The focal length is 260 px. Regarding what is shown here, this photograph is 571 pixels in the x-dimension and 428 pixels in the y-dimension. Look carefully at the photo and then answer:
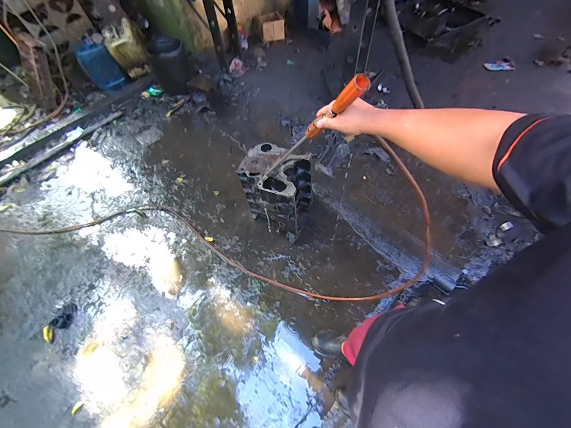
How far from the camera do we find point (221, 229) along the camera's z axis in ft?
5.256

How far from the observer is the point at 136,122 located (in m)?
2.187

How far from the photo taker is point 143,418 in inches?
44.99

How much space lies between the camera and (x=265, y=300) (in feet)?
4.543

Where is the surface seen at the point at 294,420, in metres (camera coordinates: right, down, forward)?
(0.040, 0.875, 1.102)

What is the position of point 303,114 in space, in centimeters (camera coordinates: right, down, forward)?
(14.0, -79.2, 206.6)

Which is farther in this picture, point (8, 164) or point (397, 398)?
point (8, 164)

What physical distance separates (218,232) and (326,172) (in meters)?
0.826

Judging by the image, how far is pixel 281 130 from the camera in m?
2.022

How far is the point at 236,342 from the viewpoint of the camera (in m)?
1.288

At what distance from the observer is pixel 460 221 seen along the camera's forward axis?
1.541 meters

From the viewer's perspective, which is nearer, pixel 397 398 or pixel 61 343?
pixel 397 398

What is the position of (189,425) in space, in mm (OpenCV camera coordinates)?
(-413, 911, 1118)

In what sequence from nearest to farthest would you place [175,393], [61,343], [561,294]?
[561,294], [175,393], [61,343]

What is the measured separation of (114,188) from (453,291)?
221.5 cm

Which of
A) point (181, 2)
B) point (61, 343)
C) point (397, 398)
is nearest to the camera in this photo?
point (397, 398)

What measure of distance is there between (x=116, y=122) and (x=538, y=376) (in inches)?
106.90

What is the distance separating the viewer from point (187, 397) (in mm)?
1170

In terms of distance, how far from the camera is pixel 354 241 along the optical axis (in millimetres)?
1517

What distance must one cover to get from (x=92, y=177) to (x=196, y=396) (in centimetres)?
166.4

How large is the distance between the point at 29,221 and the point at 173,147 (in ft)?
3.378

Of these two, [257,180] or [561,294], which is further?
[257,180]

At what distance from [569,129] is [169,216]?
5.769 feet
